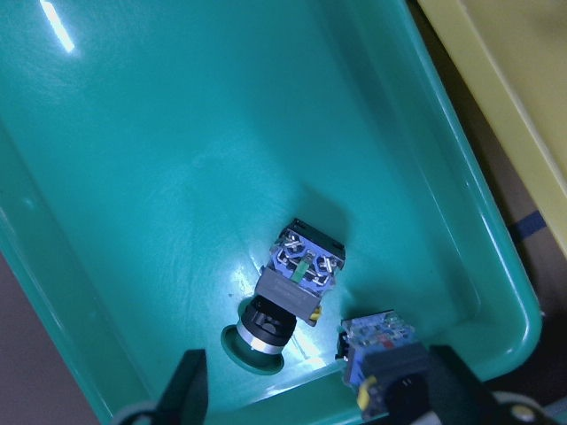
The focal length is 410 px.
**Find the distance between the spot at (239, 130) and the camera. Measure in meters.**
~0.224m.

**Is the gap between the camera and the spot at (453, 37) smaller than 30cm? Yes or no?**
Yes.

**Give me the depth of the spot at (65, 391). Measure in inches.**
~10.8in.

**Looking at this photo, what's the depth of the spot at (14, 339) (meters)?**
~0.271m.

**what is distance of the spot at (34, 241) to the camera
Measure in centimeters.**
~24.4cm.

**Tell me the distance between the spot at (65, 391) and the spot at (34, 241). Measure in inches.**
~4.2in.

